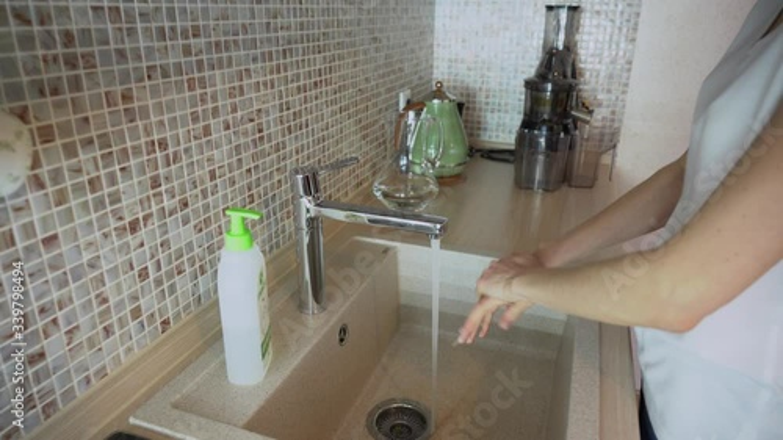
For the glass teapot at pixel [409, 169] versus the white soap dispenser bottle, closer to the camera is the white soap dispenser bottle.
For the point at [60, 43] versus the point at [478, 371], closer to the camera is the point at [60, 43].
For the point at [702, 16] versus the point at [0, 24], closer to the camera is the point at [0, 24].
